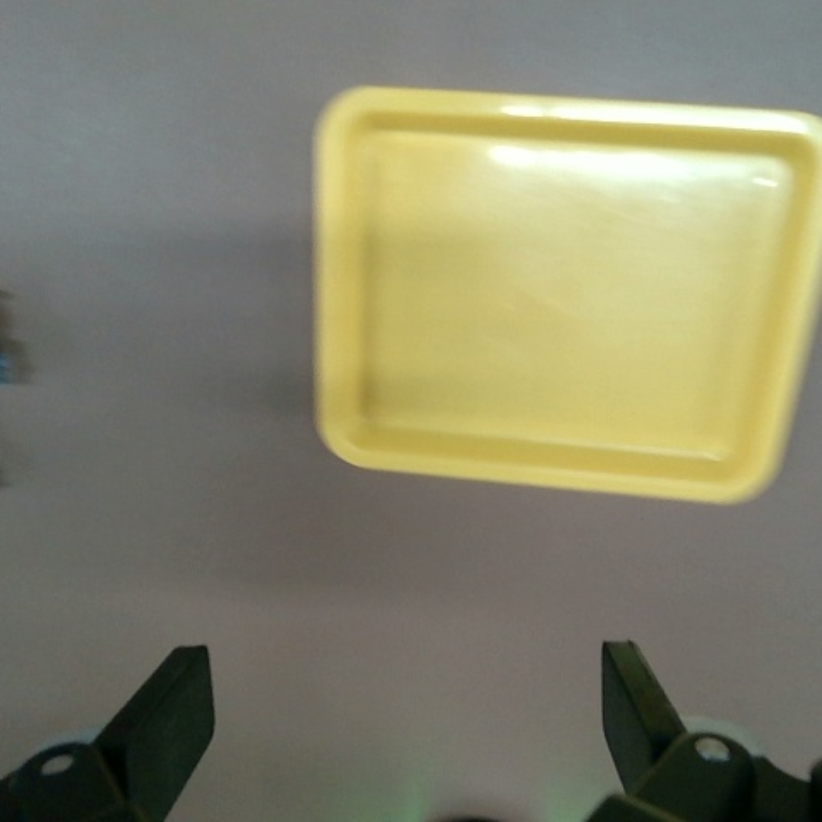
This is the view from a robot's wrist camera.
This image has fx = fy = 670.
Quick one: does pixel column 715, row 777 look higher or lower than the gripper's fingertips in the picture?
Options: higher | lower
lower

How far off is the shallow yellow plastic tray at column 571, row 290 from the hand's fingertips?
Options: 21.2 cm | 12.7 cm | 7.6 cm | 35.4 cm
35.4 cm

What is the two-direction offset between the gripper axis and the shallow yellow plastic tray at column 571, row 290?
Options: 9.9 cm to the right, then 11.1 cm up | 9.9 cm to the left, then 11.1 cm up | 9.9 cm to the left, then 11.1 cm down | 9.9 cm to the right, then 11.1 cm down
9.9 cm to the right, then 11.1 cm up

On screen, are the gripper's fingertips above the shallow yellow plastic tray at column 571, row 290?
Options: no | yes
no

